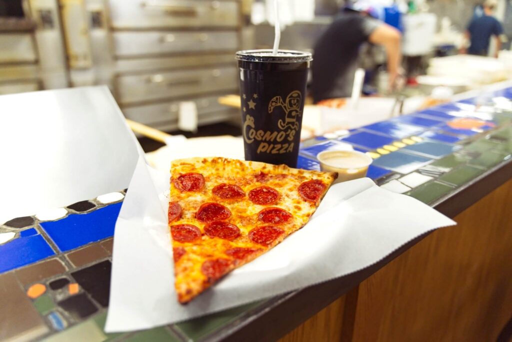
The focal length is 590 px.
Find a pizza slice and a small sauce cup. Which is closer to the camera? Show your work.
Pizza slice: pixel (234, 214), depth ≈ 66.9 cm
Small sauce cup: pixel (344, 164), depth ≈ 77.2 cm
Depths: 66.9 < 77.2
Closer to the camera: pizza slice
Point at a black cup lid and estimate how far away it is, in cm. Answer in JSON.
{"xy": [274, 58], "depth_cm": 69.3}
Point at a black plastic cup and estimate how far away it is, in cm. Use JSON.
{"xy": [272, 104], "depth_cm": 71.6}
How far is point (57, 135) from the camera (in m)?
0.89
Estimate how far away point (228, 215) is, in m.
0.66
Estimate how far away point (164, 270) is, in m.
0.55
